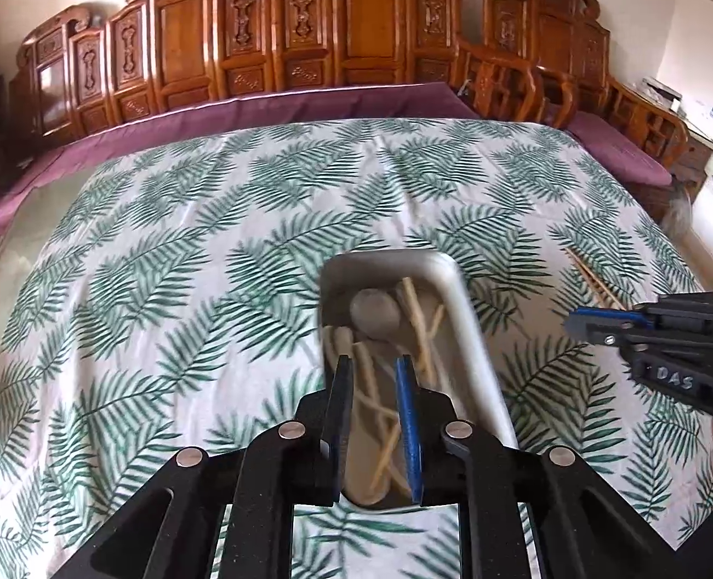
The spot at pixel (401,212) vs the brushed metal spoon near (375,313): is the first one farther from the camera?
yes
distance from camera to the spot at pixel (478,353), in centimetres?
I'd estimate 24.1 centimetres.
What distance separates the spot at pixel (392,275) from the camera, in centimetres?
Roughly 31.8 centimetres from the viewpoint.
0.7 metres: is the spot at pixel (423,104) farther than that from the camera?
yes
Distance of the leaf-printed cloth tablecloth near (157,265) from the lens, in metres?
It's 0.360 metres away.
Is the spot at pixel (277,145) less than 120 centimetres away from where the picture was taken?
yes
